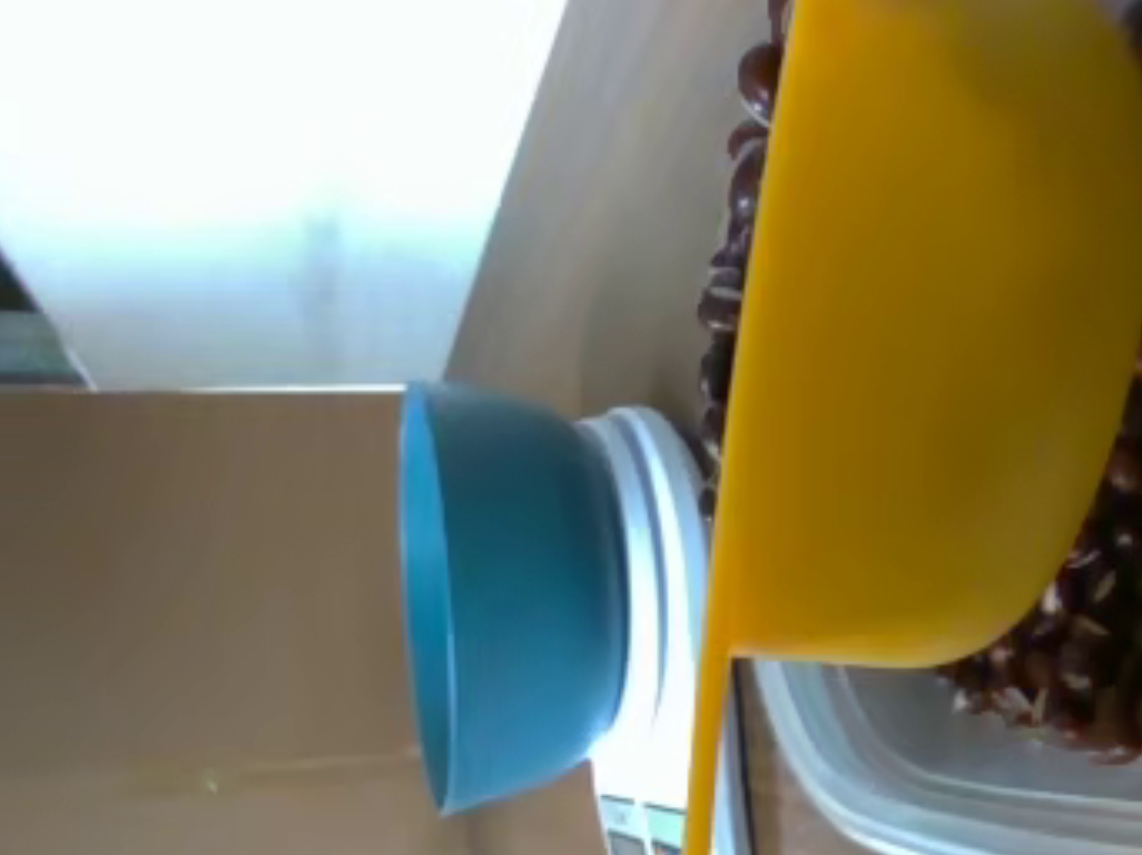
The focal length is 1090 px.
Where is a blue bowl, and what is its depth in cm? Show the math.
Position in the image: (509, 499)
Edge pixels: (503, 400), (527, 790)
Size in pixels = √((527 − 503)² + (790 − 400)²) = 391 px
Physical size ≈ 14.2 cm
Depth = focal length × physical size ÷ size in pixels = 1090 × 14.2 ÷ 391 = 39.6 cm
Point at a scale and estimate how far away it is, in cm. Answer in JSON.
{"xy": [642, 749], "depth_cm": 43.0}
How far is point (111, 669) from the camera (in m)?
1.109
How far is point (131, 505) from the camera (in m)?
1.145
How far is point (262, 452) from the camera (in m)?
1.202
